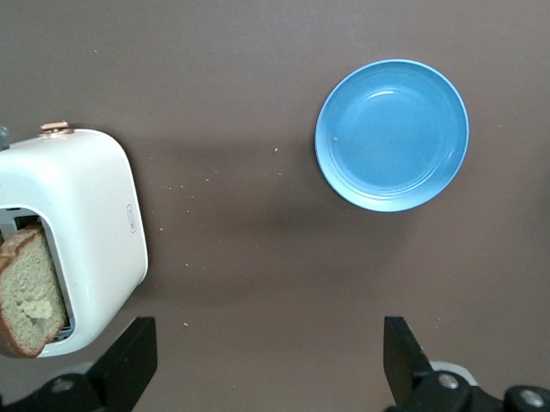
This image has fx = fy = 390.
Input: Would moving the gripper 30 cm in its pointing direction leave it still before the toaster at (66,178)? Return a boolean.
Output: False
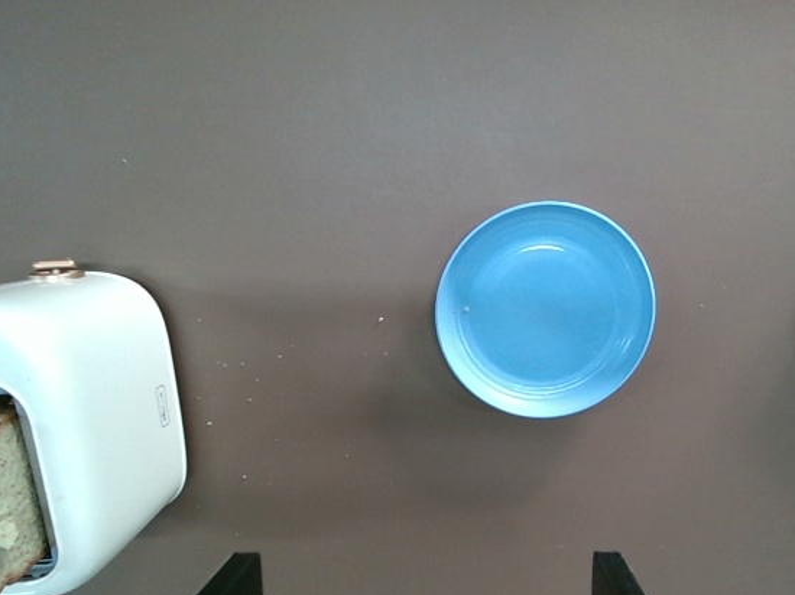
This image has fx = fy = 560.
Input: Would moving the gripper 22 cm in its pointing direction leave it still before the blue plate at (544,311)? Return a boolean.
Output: True
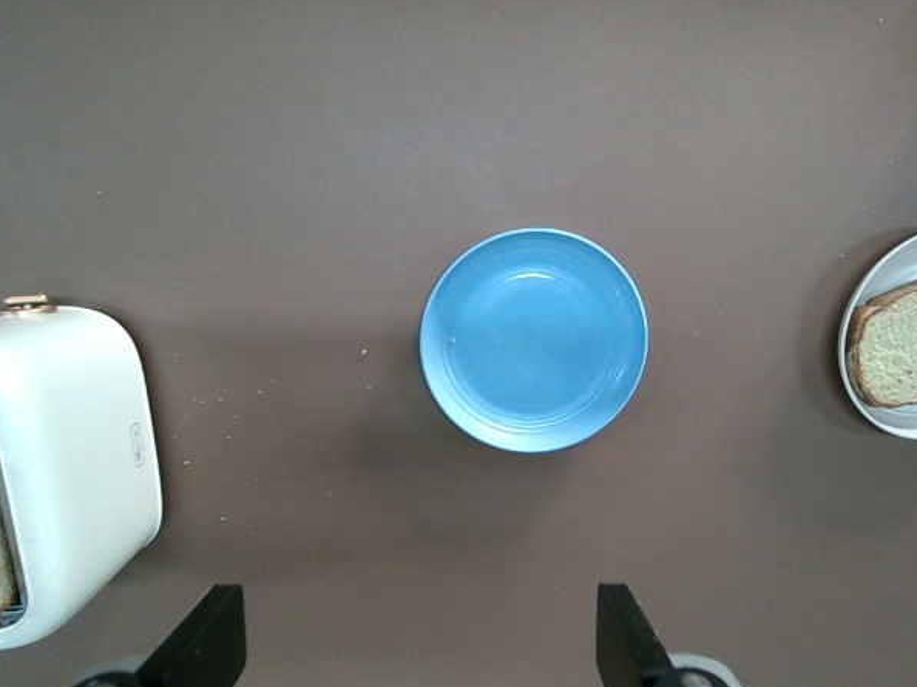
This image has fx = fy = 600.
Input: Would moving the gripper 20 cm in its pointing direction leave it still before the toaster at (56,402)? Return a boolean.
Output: True
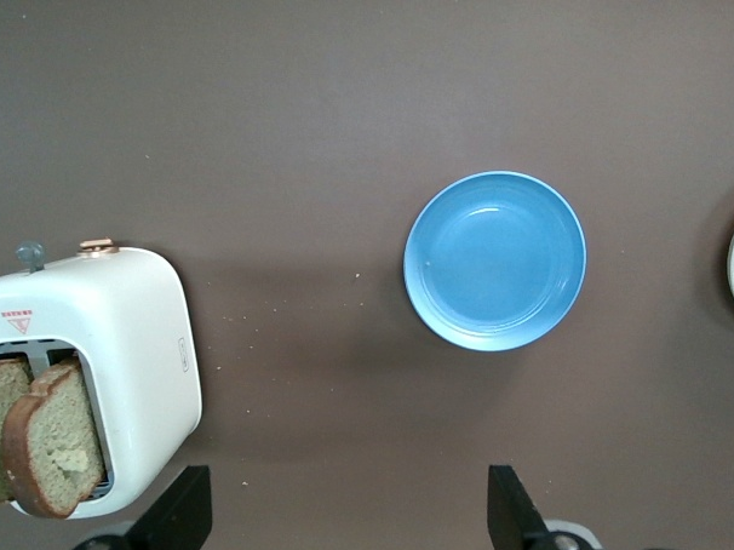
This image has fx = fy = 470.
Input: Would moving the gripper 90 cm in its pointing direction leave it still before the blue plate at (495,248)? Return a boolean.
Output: False
